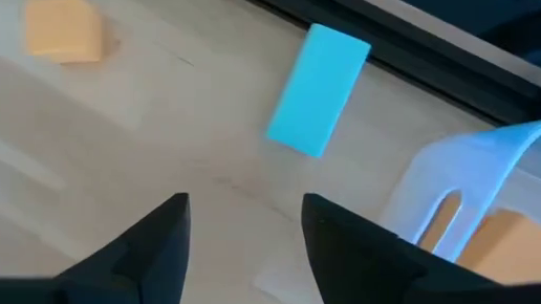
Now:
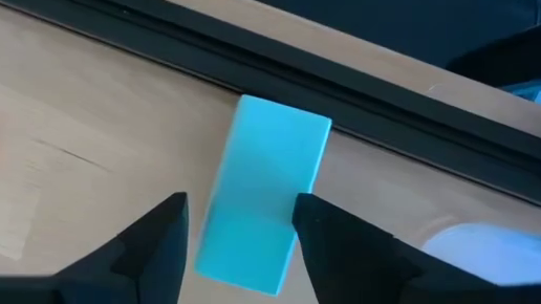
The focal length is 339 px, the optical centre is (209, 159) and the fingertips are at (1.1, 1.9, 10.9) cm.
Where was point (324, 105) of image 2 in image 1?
[367, 35]
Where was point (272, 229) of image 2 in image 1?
[321, 113]
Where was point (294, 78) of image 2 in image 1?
[347, 17]
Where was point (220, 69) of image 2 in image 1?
[297, 6]
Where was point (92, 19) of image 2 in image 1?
out of view
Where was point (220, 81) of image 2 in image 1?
[297, 12]
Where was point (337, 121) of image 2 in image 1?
[374, 49]
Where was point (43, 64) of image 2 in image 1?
out of view
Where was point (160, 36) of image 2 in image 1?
out of view
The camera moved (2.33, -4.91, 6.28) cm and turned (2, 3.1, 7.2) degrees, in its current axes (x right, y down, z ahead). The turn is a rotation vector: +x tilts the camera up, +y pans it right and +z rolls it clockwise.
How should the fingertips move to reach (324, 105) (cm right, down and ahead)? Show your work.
Same point in image 1: (367, 35)
Lens distortion: small
With the camera's turn undone = (367, 35) rotated by (-2, -3.1, -7.2) degrees = (328, 34)
Shift in y = 34 - 105 = -71 px
Pixels from centre = 34 - 159 = -125 px
Depth = (focal length * move down - pixels from centre * move ahead) / shift = (339 * (-4.91) - (-125) * 6.28) / (-71) = (-1664.49 - (-785)) / (-71) = -879.49 / (-71) = 12.4 cm
Right of the camera = (x - centre x) * depth / focal length = (324 - 209) * 12.4 / 339 = 4.2 cm
Down from the camera = (y - centre y) * depth / focal length = (105 - 159) * 12.4 / 339 = -2.0 cm
Offset = (right, down, depth) - fingertips = (4.2, -2.0, 12.4) - (1.1, 1.9, 10.9) = (3.1, -3.9, 1.5) cm
Between the fingers? no
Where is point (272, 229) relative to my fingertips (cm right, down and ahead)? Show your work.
Same point in image 1: (321, 113)
Lens distortion: small
With the camera's turn undone = (321, 113) rotated by (-2, -3.1, -7.2) degrees = (295, 113)
Shift in y = 113 - 229 = -116 px
Pixels from centre = 113 - 159 = -46 px
Depth = (focal length * move down - pixels from centre * move ahead) / shift = (339 * (-4.91) - (-46) * 6.28) / (-116) = (-1664.49 - (-288.88)) / (-116) = -1375.61 / (-116) = 11.9 cm
Right of the camera = (x - centre x) * depth / focal length = (272 - 209) * 11.9 / 339 = 2.2 cm
Down from the camera = (y - centre y) * depth / focal length = (229 - 159) * 11.9 / 339 = 2.5 cm
Offset = (right, down, depth) - fingertips = (2.2, 2.5, 11.9) - (1.1, 1.9, 10.9) = (1.1, 0.6, 1.0) cm
Between the fingers? maybe
